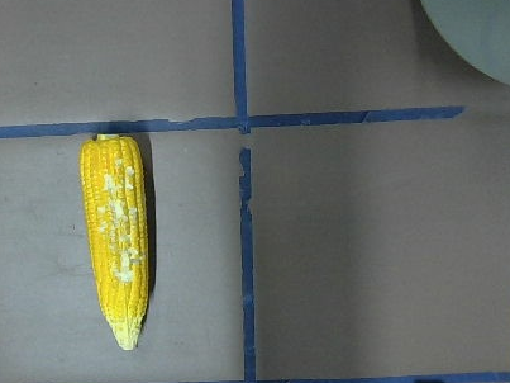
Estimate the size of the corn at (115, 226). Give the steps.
Actual size ≈ 18.1 cm
Edges: (109, 134), (124, 349)
Size in pixels = √((124 - 109)² + (349 - 134)²) = 216 px
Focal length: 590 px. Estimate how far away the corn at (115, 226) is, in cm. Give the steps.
Distance from the camera = focal length × actual size / size in pixels = 590 × 18.1 / 216 = 49.4 cm
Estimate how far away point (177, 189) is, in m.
0.50
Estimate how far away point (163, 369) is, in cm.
52.9
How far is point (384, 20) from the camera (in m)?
0.48
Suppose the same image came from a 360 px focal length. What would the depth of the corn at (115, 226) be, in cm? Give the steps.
Distance from the camera = focal length × actual size / size in pixels = 360 × 18.1 / 216 = 30.2 cm
